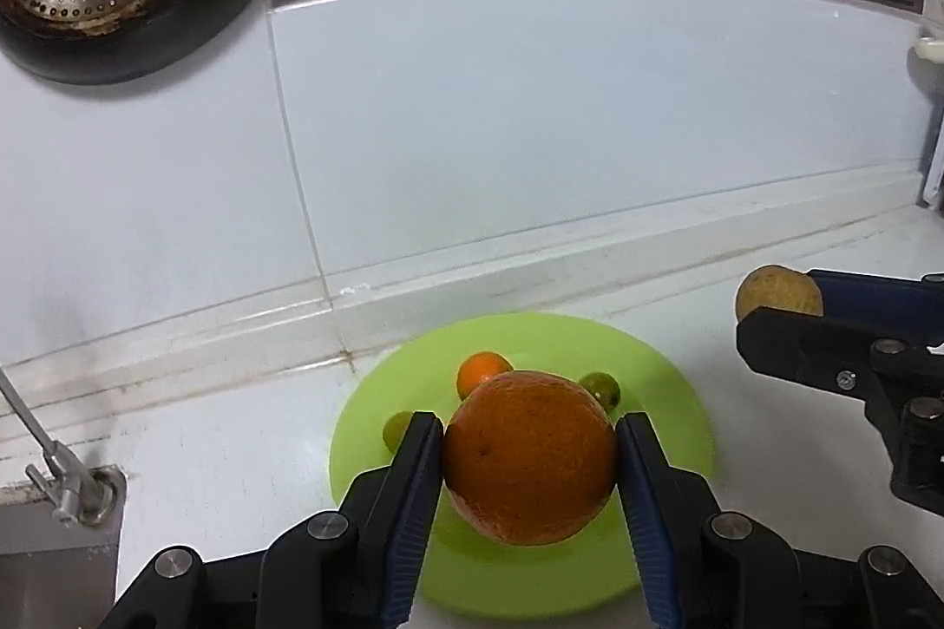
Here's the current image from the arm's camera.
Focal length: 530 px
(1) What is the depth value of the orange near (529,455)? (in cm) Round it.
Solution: 11 cm.
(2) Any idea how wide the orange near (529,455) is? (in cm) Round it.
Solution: 4 cm.
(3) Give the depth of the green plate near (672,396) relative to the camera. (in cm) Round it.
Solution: 32 cm.
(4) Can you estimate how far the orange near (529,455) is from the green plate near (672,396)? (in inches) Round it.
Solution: 9 in.
